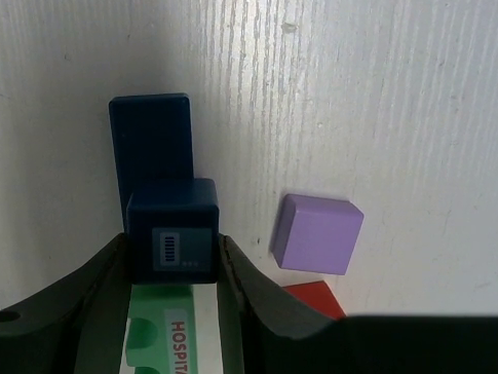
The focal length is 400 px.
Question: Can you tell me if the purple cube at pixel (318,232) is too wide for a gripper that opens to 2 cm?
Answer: Yes.

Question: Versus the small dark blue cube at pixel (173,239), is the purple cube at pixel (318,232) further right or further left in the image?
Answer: Right.

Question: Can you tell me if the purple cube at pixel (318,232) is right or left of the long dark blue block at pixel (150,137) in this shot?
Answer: Right.

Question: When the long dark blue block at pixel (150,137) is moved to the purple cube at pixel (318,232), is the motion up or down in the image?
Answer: Down.

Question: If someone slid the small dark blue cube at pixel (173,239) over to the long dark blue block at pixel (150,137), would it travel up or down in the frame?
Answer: Up.

